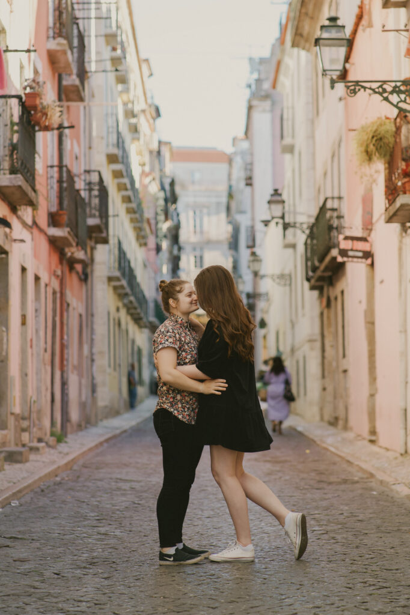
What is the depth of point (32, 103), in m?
15.531
